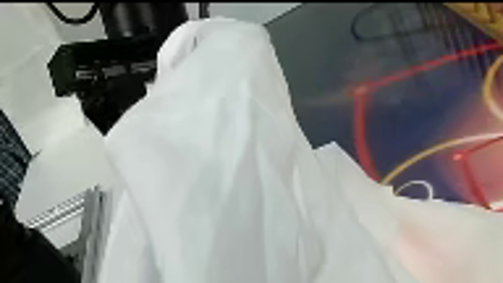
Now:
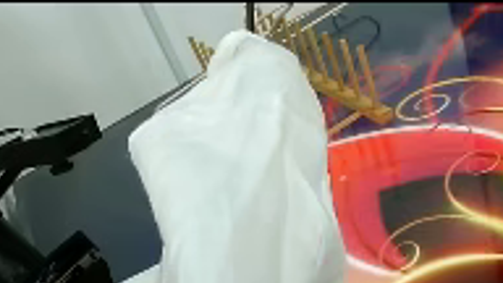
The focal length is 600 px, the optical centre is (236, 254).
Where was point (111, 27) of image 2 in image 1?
out of view
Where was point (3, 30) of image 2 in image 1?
out of view
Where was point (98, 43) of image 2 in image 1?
out of view
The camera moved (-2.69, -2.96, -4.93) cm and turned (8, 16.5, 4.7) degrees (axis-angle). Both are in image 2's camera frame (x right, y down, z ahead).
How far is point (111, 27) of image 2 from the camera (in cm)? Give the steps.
Same point in image 1: out of view, so can't triangulate
Depth ≈ 140.0 cm
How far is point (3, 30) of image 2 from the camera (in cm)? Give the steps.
Same point in image 1: out of view, so can't triangulate
Depth ≈ 131.3 cm
